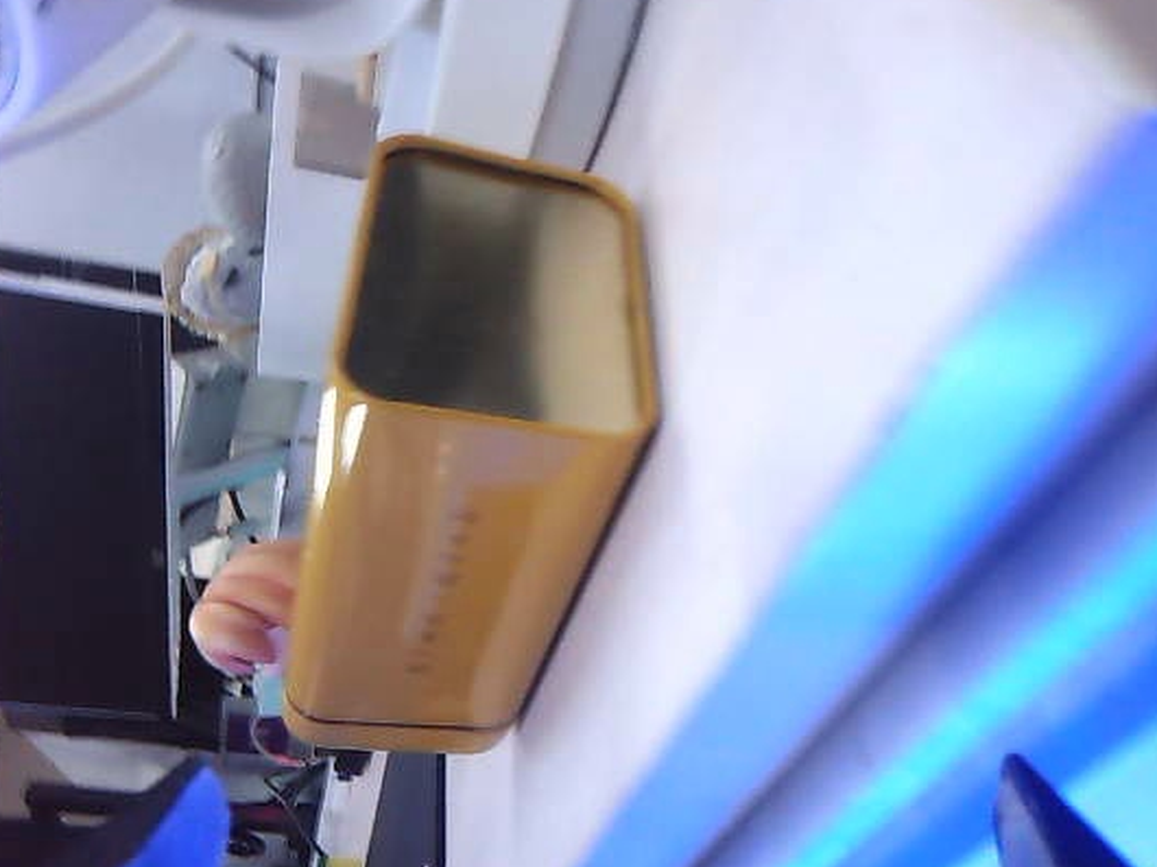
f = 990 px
max dimension of the yellow box	15.2 centimeters
the yellow box real width	5.7 centimeters
